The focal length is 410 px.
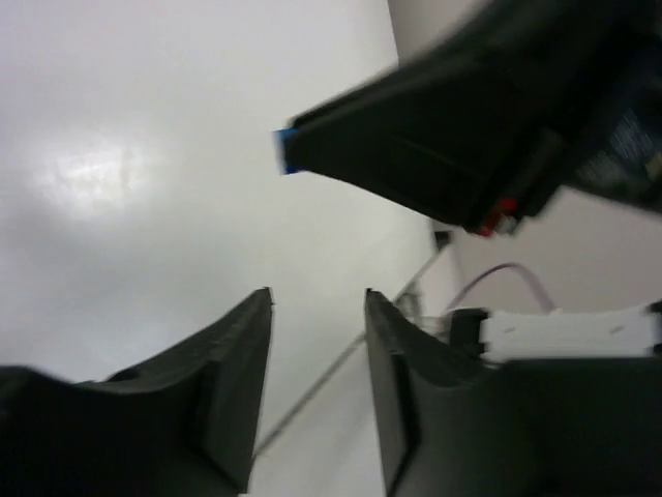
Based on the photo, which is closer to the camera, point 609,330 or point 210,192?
point 210,192

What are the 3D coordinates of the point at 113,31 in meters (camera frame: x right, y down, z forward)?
(-0.177, -0.173, 0.320)

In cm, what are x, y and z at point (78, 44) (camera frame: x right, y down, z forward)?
(-19.1, -15.2, 29.8)

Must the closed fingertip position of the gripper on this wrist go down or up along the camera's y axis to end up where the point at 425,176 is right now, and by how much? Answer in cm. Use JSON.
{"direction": "up", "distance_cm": 4.9}

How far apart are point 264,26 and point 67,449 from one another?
0.503 m

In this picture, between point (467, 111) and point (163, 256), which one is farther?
point (163, 256)

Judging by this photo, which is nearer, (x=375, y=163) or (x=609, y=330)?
(x=375, y=163)

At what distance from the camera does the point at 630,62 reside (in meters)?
0.129

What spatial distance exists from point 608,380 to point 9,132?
33.9 cm

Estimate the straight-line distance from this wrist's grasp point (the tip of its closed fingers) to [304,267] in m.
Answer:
0.347

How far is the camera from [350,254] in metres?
0.578

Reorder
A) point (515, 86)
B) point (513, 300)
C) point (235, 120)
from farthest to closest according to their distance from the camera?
point (513, 300), point (235, 120), point (515, 86)

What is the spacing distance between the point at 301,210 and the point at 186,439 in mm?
440

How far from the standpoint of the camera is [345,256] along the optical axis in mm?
571

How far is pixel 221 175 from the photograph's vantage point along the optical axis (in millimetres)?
401

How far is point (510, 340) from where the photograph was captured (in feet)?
1.713

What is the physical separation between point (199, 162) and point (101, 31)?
12.3 cm

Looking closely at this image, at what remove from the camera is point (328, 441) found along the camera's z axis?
0.507m

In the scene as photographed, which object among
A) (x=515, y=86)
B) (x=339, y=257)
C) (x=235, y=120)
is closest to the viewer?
(x=515, y=86)

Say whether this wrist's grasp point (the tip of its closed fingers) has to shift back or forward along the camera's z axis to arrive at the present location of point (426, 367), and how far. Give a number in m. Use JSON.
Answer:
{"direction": "back", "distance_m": 0.072}

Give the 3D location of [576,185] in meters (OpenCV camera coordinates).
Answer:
(0.106, -0.028, 0.177)

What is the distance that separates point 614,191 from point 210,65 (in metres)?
0.364

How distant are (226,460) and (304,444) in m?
0.428

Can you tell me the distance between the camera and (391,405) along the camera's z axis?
7.4 centimetres

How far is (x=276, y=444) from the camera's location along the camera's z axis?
1.429 feet

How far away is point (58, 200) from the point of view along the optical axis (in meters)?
0.282

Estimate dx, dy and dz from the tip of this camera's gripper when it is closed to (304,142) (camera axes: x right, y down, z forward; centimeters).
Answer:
(-0.5, -6.1, 1.2)
